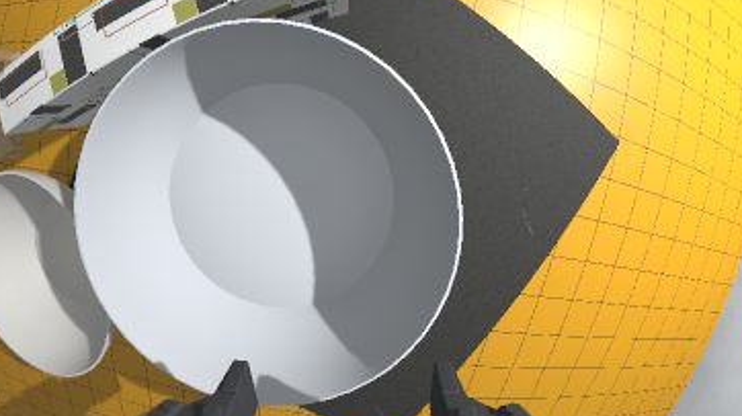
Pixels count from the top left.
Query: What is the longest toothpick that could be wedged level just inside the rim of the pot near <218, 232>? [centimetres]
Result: 18.7 centimetres.
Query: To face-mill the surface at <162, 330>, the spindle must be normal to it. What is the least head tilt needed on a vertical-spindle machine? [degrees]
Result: 84 degrees.
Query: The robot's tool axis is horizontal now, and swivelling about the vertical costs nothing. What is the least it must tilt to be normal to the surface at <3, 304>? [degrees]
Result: 19 degrees.
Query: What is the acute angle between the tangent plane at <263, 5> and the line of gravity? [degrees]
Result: 0 degrees.
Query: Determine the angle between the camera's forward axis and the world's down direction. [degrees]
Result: 14 degrees.
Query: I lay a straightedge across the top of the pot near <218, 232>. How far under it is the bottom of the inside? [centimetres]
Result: 7.8 centimetres.
